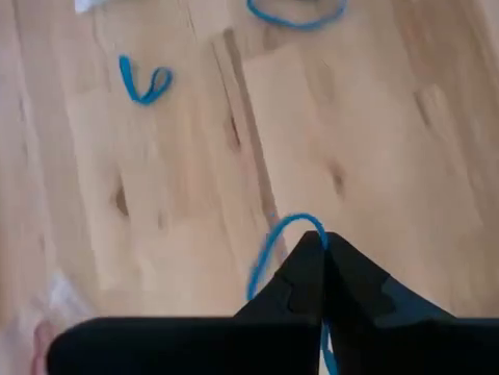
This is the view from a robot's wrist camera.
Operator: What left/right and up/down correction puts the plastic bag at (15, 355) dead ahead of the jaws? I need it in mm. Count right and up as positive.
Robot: [-267, -192]
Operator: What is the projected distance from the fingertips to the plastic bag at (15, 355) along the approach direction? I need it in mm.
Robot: 139
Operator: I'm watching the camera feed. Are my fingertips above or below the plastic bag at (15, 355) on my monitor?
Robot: above
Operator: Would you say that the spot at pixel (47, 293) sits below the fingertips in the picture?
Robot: yes
